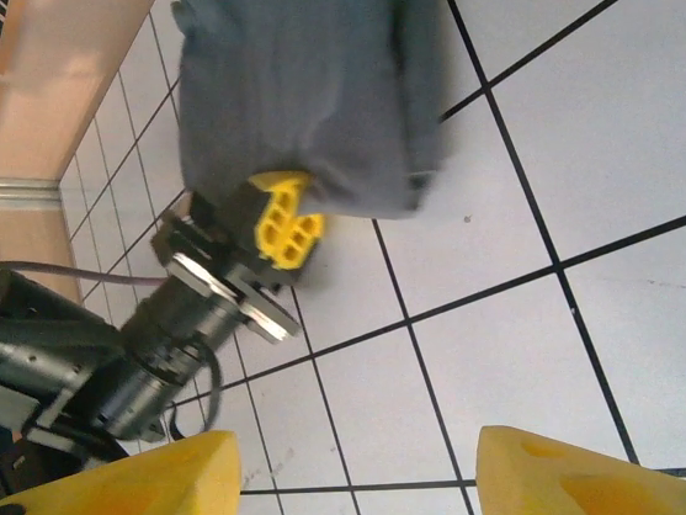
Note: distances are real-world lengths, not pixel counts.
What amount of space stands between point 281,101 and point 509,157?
0.150m

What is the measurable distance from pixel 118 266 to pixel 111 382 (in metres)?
0.391

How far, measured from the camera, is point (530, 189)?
0.240 metres

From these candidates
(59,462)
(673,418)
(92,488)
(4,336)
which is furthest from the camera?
(59,462)

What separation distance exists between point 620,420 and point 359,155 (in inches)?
7.23

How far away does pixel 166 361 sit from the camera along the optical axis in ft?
0.963

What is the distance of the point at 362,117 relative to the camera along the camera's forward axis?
0.870 ft

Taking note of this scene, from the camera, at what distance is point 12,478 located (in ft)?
0.879

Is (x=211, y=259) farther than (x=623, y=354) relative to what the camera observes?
Yes

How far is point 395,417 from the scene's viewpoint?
12.25 inches

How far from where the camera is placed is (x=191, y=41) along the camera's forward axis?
0.402 metres

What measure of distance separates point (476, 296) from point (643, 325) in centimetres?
8.2

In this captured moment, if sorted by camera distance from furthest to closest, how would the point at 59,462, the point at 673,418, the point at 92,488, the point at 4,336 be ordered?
1. the point at 59,462
2. the point at 4,336
3. the point at 673,418
4. the point at 92,488

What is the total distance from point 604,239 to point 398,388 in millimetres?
153

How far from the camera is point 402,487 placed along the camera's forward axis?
0.312 meters

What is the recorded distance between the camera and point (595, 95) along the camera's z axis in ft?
0.711

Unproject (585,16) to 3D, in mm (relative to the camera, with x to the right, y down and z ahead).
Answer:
(109, -108, 219)

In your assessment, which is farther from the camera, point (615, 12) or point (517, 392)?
point (517, 392)

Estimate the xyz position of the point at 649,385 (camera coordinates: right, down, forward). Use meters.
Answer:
(0.133, 0.055, 0.207)

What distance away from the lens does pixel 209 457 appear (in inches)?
3.04

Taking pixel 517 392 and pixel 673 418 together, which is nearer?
pixel 673 418

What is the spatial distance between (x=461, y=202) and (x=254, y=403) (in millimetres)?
269

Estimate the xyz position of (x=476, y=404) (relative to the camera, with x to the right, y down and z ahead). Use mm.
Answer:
(74, 82, 268)
